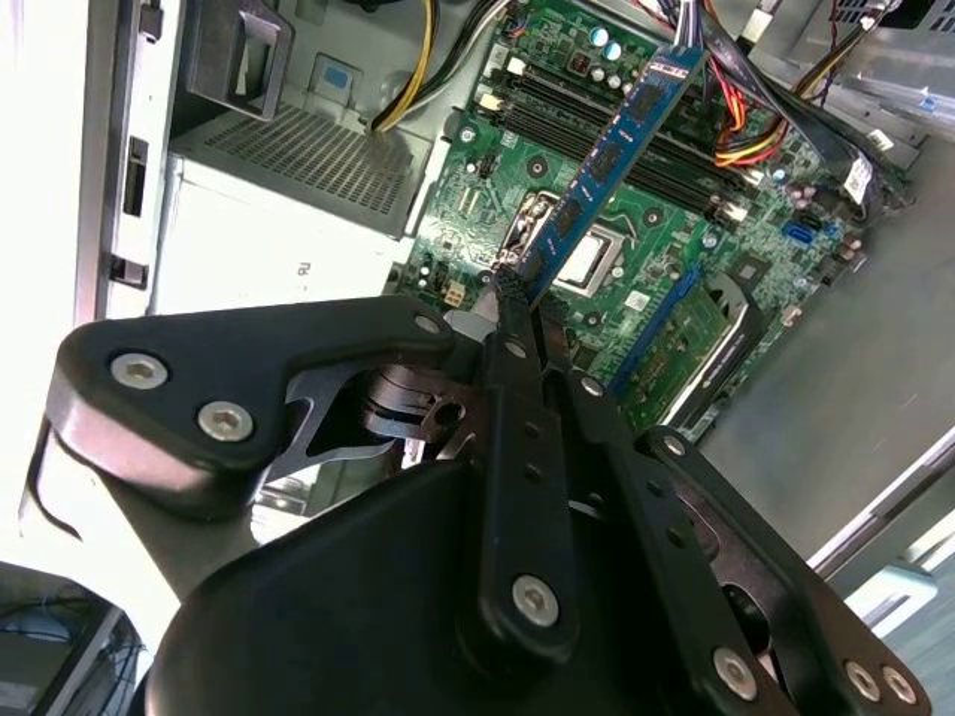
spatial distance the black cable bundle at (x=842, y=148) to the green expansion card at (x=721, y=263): 11.1 cm
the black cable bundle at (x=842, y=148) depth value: 25.3 cm
